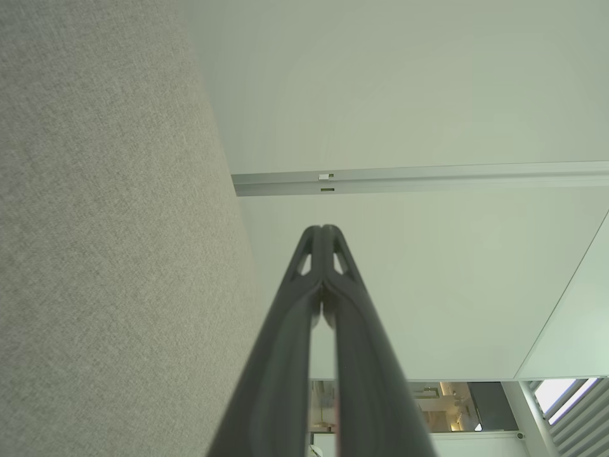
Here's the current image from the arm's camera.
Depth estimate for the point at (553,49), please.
About 54.6 cm.

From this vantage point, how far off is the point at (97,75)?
About 18.4 cm.

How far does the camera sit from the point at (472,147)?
About 68.9 cm.

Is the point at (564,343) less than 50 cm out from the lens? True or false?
False.

